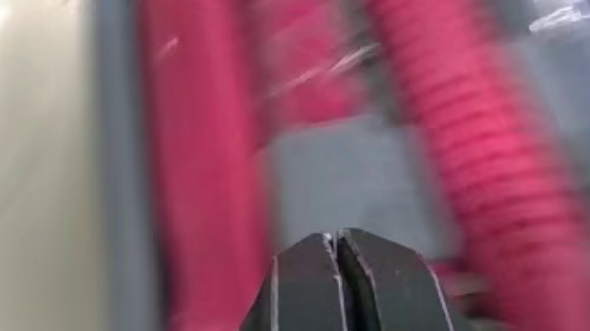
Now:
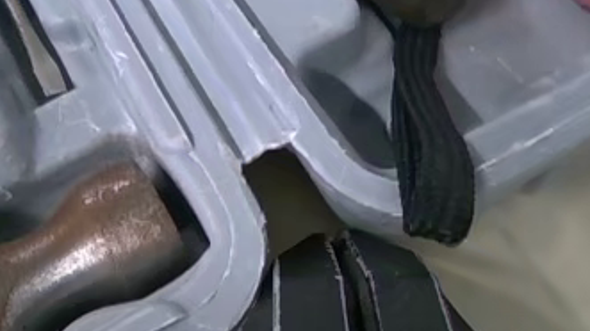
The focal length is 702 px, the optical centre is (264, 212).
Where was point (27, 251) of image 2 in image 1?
out of view
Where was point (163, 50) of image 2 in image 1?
out of view
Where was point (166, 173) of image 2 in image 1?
out of view
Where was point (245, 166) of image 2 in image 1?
out of view
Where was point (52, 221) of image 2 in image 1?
out of view
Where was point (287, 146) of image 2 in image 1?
out of view
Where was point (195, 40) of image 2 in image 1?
out of view
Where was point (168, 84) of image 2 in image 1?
out of view
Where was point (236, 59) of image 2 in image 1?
out of view
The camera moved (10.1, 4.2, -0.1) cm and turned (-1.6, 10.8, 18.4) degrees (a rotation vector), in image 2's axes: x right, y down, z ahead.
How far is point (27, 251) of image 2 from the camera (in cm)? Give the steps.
In image 1: out of view, so can't triangulate
Estimated depth ≈ 9.2 cm
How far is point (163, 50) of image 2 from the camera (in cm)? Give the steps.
In image 1: out of view, so can't triangulate
Estimated depth ≈ 10.1 cm
